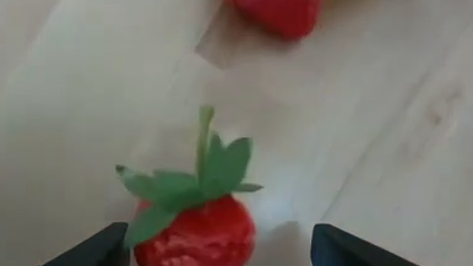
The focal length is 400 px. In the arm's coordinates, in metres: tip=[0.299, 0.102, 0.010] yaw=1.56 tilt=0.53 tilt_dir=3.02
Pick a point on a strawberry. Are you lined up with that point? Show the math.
Strawberry: pixel (191, 229)
Spot straight below the gripper: (222, 239)
Error right in the picture ~ -0.009 m
Error up in the picture ~ 0.002 m
Picture right, in the arm's axes = (cos(yaw), sin(yaw)) = (cos(1.56), sin(1.56)) = (0.011, 1.000)
Picture up, in the arm's axes = (-sin(yaw), cos(yaw)) = (-1.000, 0.011)
Move = error right * picture right + error up * picture up = -0.009 * (0.011, 1.000) + 0.002 * (-1.000, 0.011) = (-0.002, -0.009) m
New position = tip + move = (0.299, 0.102) + (-0.002, -0.009) = (0.297, 0.093) m
Length of the move = sqrt((-0.002)**2 + (-0.009)**2) = 0.009 m
Lined up (within 0.02 m)? 0.009 < 0.02, so yes
